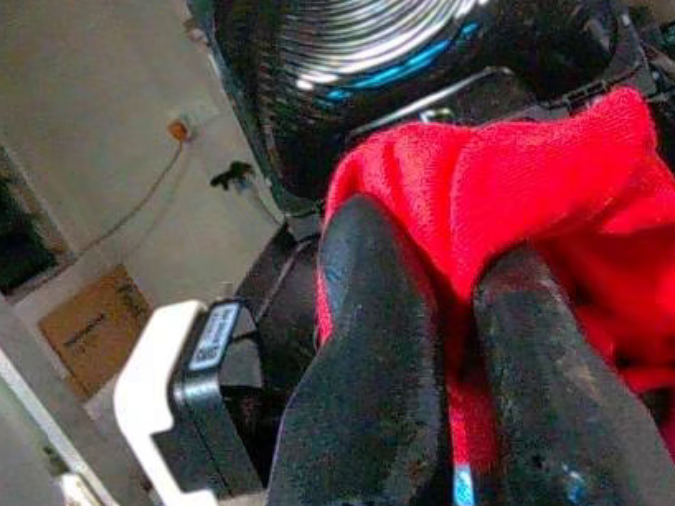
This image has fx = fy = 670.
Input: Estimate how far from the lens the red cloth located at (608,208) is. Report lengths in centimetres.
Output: roughly 9.4 cm
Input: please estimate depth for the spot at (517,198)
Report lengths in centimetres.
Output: roughly 8.3 cm
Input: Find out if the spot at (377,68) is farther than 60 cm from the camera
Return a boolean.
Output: true
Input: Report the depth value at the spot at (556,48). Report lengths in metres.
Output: roughly 0.704 m
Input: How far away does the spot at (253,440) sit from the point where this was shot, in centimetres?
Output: roughly 17.0 cm
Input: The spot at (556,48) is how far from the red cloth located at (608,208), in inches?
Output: roughly 26.7 in
